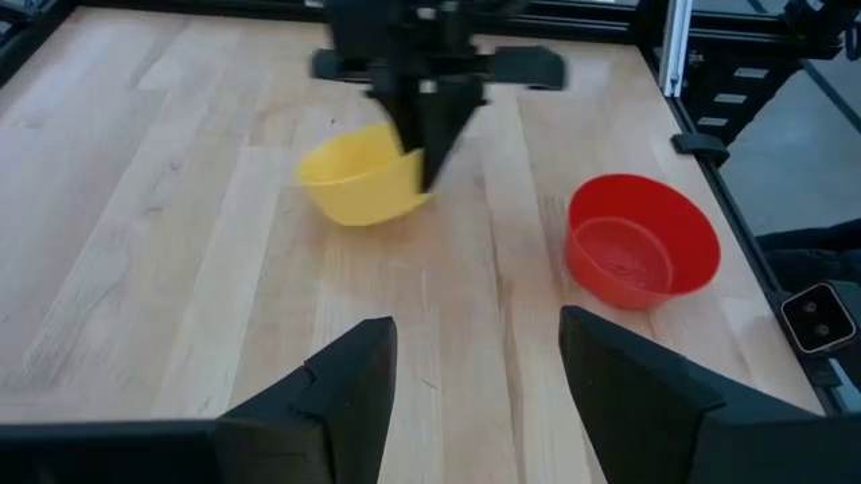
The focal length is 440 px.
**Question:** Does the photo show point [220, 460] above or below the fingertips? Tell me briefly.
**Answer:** In the photo, point [220, 460] is below the fingertips.

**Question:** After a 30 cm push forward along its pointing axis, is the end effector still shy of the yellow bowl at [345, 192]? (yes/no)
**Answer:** no

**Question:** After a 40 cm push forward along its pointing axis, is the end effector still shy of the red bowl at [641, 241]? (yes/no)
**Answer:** no

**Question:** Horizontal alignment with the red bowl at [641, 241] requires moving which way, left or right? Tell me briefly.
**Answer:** Right!

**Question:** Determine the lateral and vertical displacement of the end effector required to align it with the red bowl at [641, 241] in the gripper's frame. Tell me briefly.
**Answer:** It's 17.3 cm right and 7.3 cm down.

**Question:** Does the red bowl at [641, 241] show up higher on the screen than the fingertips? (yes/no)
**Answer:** Yes.

